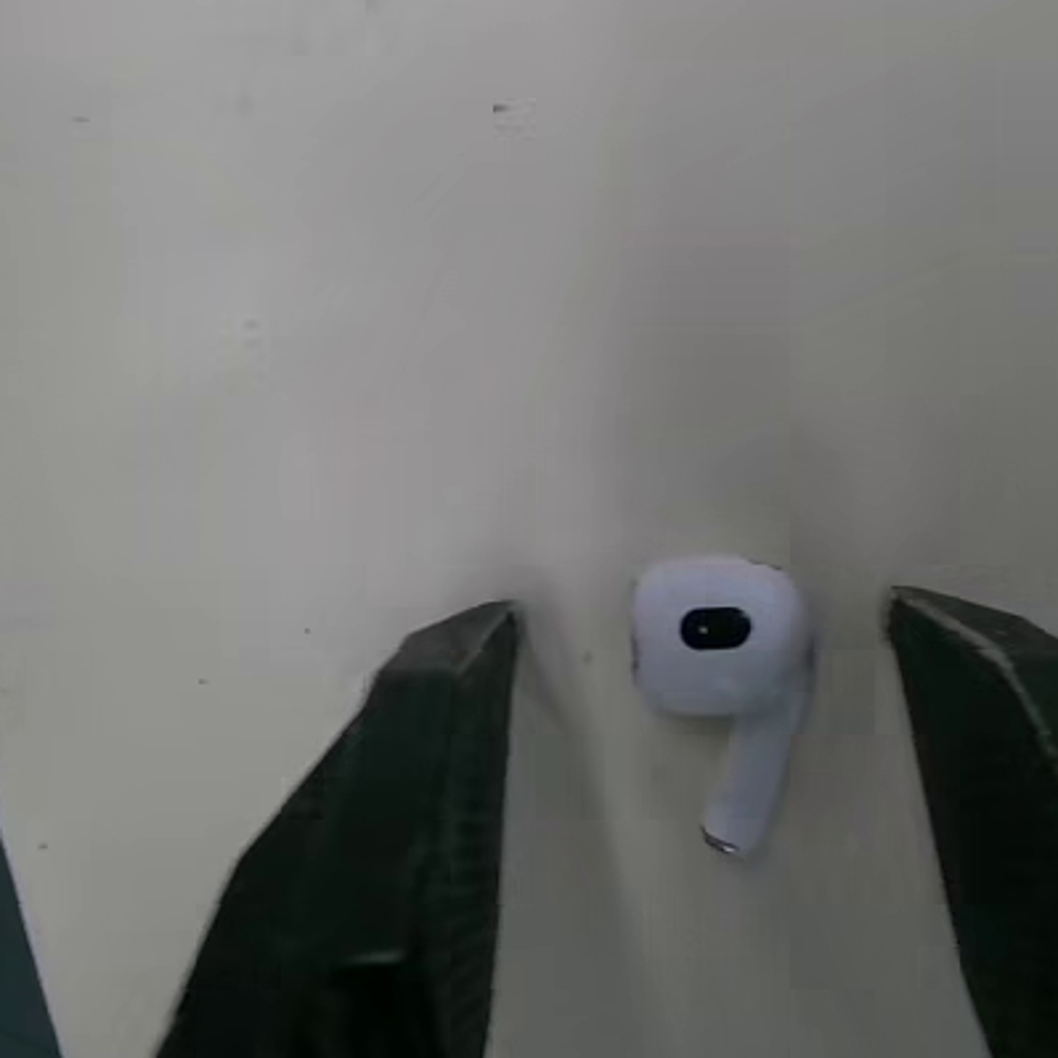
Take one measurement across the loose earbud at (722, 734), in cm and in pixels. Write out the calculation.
Actual size: about 3.0 cm
Edges: (722, 555), (722, 847)
Apparent size = 847 - 555 = 292 px
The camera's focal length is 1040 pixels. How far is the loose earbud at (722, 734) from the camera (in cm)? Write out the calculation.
Depth = focal length * actual size / apparent size = 1040 * 3.0 / 292 = 10.7 cm
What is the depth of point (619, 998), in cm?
10.9
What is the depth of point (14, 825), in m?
0.108
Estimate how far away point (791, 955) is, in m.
0.107
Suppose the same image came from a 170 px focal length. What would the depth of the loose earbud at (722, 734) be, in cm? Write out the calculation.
Depth = focal length * actual size / apparent size = 170 * 3.0 / 292 = 1.7 cm
